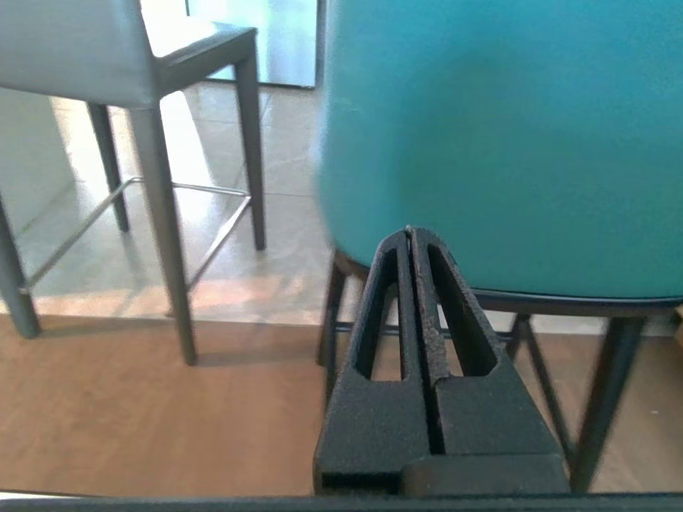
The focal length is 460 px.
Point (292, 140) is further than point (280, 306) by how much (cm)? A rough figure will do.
78 cm
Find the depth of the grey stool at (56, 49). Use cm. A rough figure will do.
63 cm
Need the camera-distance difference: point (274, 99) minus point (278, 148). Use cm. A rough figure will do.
47 cm
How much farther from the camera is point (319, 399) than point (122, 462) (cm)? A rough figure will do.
13 cm
